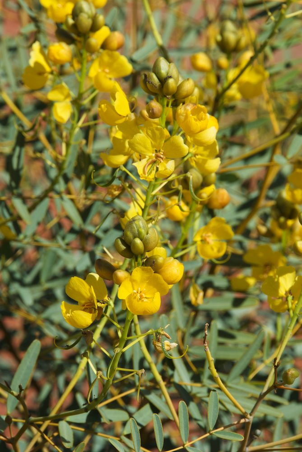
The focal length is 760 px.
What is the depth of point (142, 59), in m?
0.515
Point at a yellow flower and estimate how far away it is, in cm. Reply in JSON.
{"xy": [156, 151], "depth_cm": 33.0}
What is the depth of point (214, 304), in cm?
45.8
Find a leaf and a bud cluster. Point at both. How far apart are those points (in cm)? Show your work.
Leaf: pixel (24, 372), depth ~ 38.5 cm
Bud cluster: pixel (166, 81), depth ~ 32.6 cm
Offset across the image ~ 15.3 cm
Depth offset = 38.5 - 32.6 = 5.9 cm
Straight-line distance = sqrt(offset across the image**2 + depth offset**2) = sqrt(15.3**2 + 5.9**2) = 16.4 cm
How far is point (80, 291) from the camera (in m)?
0.324
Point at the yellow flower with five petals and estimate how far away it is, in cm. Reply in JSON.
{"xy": [84, 300], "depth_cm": 32.6}
